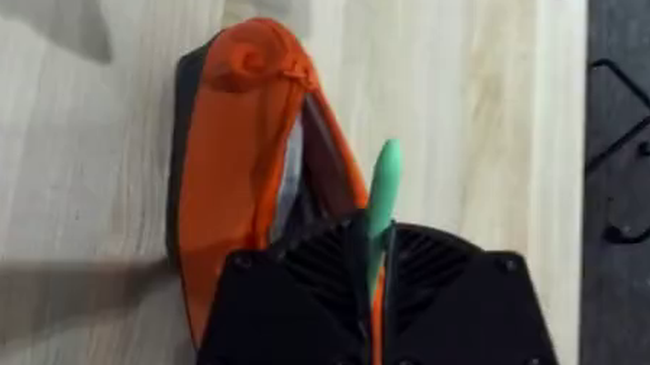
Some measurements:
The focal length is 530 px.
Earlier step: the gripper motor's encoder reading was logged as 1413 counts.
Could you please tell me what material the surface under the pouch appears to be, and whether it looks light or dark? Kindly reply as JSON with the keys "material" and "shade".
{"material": "wood", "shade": "light"}
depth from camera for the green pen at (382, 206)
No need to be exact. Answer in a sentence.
It's 18 centimetres away.
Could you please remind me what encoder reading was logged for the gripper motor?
1413 counts
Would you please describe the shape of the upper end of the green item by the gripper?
Tapered with a rounded tip
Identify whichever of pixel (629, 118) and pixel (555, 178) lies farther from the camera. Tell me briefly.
pixel (629, 118)
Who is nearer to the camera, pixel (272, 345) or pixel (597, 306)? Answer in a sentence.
Pixel (272, 345) sits closer.
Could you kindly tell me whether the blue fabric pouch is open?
The pouch is actually orange rather than blue, and it is open.
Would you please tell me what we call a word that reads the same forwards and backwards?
A palindrome
